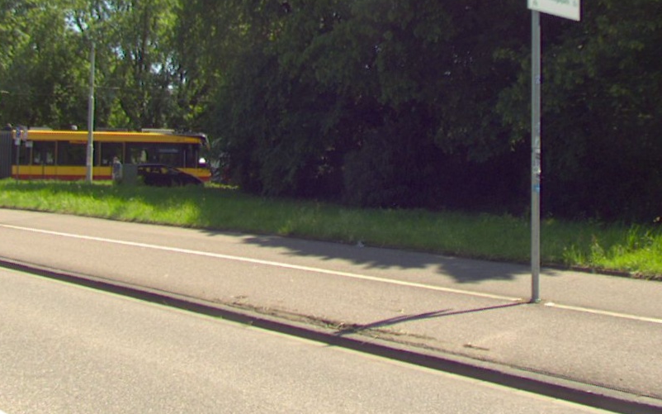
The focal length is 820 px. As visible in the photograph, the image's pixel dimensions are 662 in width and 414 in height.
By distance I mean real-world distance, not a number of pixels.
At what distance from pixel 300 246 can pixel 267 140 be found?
16829 millimetres

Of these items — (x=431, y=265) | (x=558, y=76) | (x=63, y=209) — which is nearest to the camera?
(x=431, y=265)

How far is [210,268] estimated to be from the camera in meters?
11.3

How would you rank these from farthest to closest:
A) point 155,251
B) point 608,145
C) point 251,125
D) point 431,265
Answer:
point 251,125 → point 608,145 → point 155,251 → point 431,265

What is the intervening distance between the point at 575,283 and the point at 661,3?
664 centimetres

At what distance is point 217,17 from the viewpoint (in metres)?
36.2

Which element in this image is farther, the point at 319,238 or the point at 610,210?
the point at 610,210

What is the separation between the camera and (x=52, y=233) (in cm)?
1644

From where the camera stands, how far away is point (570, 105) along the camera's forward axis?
47.8 feet

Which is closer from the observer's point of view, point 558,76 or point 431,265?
point 431,265

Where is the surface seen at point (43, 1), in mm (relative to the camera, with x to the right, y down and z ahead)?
(-25498, -17631, 71029)

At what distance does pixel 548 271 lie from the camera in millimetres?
10518

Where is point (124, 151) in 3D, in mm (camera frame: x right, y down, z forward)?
(-13026, -3375, 51380)

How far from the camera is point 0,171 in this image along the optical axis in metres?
50.0

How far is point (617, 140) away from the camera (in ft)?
71.0

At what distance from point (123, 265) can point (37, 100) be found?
194ft

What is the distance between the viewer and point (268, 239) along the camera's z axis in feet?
47.6

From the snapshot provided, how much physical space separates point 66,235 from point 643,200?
13.7 m

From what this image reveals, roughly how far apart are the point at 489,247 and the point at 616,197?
429 inches

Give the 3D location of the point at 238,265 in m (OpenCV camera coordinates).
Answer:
(-1.27, 0.78, 11.35)

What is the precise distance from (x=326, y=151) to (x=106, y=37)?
39.4 metres

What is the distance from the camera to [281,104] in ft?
88.1

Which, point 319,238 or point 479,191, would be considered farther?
point 479,191
